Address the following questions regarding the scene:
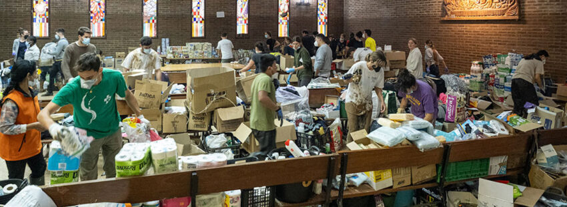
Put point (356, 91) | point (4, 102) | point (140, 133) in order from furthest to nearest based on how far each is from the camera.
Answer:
point (356, 91) > point (140, 133) > point (4, 102)

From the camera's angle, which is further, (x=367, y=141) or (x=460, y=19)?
(x=460, y=19)

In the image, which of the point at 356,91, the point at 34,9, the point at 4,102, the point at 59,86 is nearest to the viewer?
the point at 4,102

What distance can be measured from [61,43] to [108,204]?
963 cm

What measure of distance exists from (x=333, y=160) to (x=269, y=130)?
1.53 metres

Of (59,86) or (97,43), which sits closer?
(59,86)

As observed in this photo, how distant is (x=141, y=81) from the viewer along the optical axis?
18.9ft

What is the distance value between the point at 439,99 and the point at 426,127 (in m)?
3.91

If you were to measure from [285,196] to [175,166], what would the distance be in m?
0.89

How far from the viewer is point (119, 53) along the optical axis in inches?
592

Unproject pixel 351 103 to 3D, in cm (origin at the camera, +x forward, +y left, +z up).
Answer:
(583, -88, 0)

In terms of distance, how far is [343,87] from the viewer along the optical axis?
8.93 metres

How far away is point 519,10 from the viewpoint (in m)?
10.4

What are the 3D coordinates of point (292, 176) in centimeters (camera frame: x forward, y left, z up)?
(340, -7, -55)

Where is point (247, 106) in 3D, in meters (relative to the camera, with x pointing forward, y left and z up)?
(6.50, 0.52, -0.04)

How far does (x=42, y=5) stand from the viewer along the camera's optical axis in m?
14.4

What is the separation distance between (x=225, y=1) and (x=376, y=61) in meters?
11.9

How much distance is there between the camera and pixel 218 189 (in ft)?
10.5

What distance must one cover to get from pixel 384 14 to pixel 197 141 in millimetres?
11035

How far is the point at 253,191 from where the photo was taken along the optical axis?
3365 mm

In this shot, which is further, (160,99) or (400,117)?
(160,99)

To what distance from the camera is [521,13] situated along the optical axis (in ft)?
34.3

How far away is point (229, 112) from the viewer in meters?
5.74
